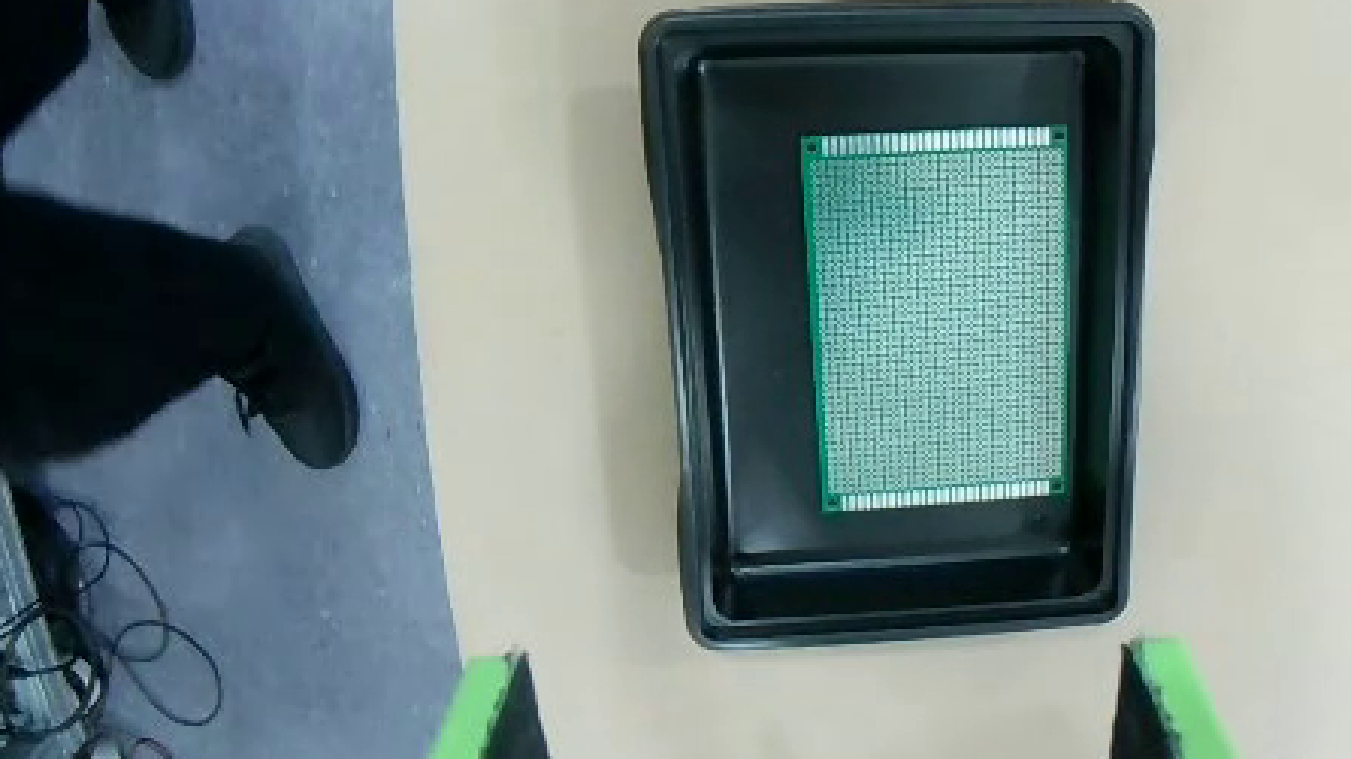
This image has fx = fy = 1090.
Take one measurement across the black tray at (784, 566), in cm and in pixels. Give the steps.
Actual size ≈ 13.0 cm
Edges: (672, 329), (1137, 312)
Apparent size = √((1137 − 672)² + (329 − 312)²) = 465 px
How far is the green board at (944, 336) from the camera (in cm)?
34.6
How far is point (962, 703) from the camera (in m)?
0.373
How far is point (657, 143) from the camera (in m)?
0.279
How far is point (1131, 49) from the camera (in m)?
0.281
